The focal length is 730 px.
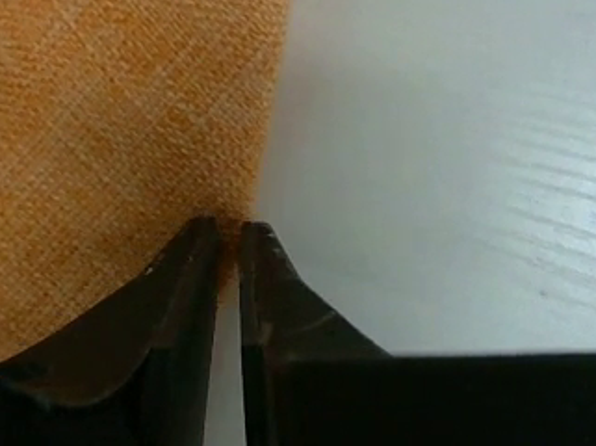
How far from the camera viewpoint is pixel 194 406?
100mm

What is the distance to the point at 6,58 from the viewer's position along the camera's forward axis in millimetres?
143

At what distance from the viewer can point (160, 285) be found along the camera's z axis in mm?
102

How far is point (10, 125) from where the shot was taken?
143mm

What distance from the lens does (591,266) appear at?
0.135 metres

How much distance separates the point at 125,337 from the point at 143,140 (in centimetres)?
6.4

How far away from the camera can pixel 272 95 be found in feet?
0.468

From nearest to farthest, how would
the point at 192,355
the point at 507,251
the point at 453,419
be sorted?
the point at 453,419
the point at 192,355
the point at 507,251

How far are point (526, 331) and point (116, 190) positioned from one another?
0.082m

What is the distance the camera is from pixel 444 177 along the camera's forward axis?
14.1 cm

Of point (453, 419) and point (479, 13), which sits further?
point (479, 13)

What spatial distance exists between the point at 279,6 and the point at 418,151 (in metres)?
0.039

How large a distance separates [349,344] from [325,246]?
6.3 cm

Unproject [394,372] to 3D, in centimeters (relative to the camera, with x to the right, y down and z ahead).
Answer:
(0.4, 0.7, 3.5)

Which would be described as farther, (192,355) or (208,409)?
(208,409)

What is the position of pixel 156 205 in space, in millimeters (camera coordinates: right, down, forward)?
(-28, -4, 143)

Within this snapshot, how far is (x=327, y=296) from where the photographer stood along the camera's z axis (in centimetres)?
14.6

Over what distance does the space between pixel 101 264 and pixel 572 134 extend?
3.69 inches

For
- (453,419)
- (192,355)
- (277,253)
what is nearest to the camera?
(453,419)

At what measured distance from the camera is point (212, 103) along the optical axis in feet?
0.453

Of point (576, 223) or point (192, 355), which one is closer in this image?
point (192, 355)

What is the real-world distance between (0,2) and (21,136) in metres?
0.028

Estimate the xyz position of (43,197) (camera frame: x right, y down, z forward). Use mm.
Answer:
(-50, -5, 142)
